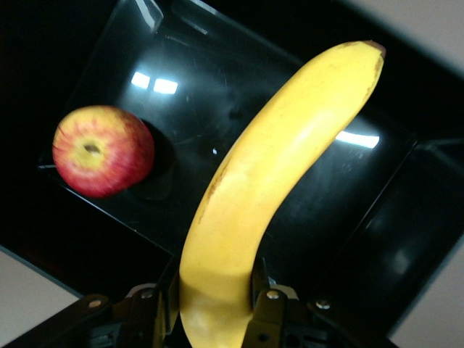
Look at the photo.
Does the apple at (104, 150) measure less than 0.03 m from side to side? (yes/no)
Answer: no
From where the camera stands, is the banana at (268, 196) or the box at (405, 239) closer?
Answer: the banana
Tell me how far into the scene the apple at (104, 150) sits, measured from the camera.
Answer: 0.203 m
